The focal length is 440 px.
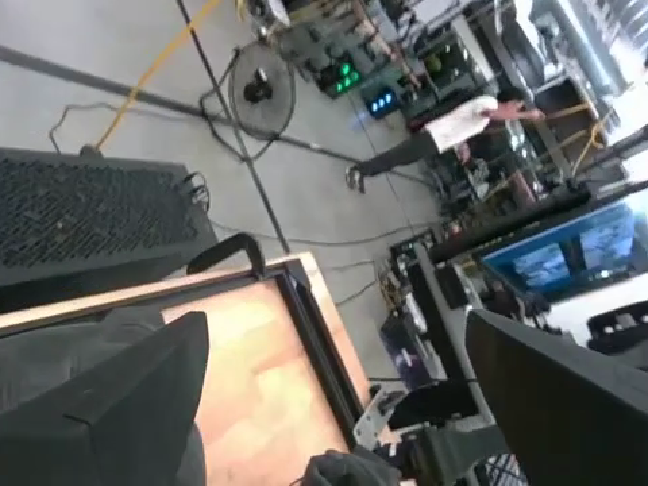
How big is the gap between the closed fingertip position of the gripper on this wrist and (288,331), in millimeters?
611

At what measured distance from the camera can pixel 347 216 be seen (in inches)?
154.87

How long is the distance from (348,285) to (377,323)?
1.318 feet

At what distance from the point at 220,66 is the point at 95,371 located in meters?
3.273

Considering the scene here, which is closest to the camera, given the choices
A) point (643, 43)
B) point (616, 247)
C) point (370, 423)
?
point (370, 423)

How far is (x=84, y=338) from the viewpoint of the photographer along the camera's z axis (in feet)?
1.108

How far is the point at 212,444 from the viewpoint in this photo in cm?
47.4

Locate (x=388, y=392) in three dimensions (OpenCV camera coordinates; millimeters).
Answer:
(126, 297, 878)

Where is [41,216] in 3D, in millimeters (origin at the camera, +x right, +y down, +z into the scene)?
(-482, -45, 708)

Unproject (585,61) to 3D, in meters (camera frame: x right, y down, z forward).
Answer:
(2.657, -1.855, 4.650)

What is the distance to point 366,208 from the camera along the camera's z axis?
14.764 ft

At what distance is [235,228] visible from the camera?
7.612ft

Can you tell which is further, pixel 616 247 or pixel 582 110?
pixel 582 110

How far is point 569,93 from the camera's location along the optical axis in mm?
4853

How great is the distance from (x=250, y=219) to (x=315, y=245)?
28.16 inches

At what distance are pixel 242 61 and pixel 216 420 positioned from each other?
238.2cm

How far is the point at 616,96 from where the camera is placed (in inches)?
172.90

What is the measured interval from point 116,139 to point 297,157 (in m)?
1.845

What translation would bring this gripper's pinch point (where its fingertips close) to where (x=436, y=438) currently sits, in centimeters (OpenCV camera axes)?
(16.7, 27.5, 55.9)

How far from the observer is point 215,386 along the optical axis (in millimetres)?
513

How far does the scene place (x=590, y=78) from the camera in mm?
4627

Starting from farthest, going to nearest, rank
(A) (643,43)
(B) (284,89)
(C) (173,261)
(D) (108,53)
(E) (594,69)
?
(E) (594,69)
(A) (643,43)
(B) (284,89)
(D) (108,53)
(C) (173,261)

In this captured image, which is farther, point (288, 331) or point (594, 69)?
point (594, 69)

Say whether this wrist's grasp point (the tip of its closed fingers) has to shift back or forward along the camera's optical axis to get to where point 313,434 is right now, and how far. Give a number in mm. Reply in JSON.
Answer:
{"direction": "forward", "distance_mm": 535}

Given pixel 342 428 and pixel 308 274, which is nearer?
pixel 342 428

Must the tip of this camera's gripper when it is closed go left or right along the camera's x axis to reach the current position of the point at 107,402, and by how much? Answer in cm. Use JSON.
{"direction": "left", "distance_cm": 3.3}

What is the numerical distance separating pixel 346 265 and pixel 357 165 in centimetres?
155.3
